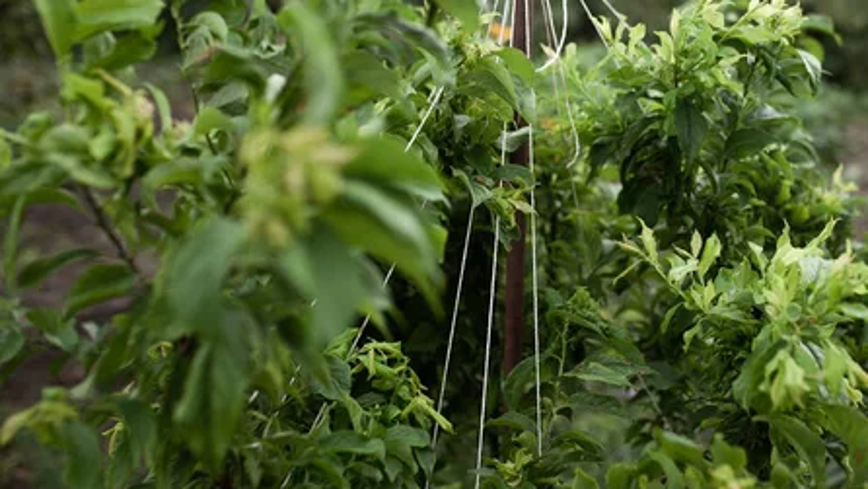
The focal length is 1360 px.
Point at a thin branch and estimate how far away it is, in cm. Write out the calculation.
Pixel: (109, 228)
Endpoints: (82, 186), (139, 273)
Size in the image = √((139 − 82)² + (273 − 186)²) = 104 px
Actual size ≈ 7.9 cm
Depth = focal length × actual size / size in the image = 1360 × 7.9 / 104 = 103.3 cm
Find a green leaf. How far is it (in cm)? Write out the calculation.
Pixel: (213, 400)
Endpoints: (203, 462), (222, 343)
Size in the image = √((222 − 203)² + (462 − 343)²) = 121 px
Actual size ≈ 7.7 cm
Depth = focal length × actual size / size in the image = 1360 × 7.7 / 121 = 86.5 cm
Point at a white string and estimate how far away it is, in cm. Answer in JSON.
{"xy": [487, 359], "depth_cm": 126.3}
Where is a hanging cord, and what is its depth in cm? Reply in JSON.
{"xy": [450, 351], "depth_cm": 130.9}
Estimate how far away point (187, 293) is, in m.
0.819
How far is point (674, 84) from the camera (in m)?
1.273
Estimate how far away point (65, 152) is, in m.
0.913
